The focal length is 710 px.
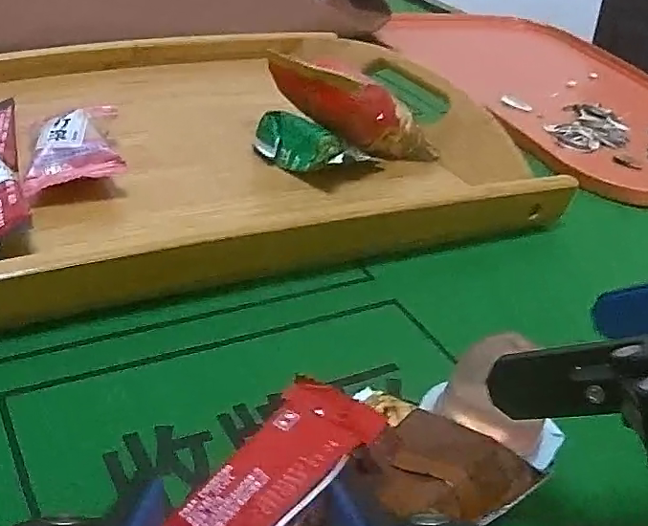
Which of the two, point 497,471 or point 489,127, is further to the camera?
point 489,127

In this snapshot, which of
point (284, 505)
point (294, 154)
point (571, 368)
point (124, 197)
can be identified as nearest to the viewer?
point (284, 505)

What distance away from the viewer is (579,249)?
0.355 metres

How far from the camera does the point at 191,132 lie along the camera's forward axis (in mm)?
375

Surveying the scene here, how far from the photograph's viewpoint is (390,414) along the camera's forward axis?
222 mm

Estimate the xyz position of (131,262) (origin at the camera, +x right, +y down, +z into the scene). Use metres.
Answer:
(-0.067, -0.001, 0.244)

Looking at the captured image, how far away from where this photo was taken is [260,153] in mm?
362

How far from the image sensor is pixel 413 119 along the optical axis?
40.9 centimetres

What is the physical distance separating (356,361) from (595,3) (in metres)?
1.487

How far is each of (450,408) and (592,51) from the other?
0.598 metres

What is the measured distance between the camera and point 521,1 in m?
1.362

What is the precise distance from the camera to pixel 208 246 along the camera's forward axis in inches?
10.11

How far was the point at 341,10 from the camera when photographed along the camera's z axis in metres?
0.606

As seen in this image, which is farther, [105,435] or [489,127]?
[489,127]

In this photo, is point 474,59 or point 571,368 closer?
point 571,368

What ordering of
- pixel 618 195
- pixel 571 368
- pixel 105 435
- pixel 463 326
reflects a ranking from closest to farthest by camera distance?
pixel 571 368 → pixel 105 435 → pixel 463 326 → pixel 618 195

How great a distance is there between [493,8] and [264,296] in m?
1.235

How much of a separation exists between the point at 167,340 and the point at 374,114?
16.5 centimetres

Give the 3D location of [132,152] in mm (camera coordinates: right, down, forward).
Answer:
(-95, -56, 346)

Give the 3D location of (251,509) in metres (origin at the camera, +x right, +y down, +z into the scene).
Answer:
(-0.016, 0.055, 0.154)

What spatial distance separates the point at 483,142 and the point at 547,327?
0.411ft

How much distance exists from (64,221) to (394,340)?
0.144 meters

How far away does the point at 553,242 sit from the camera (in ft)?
1.166
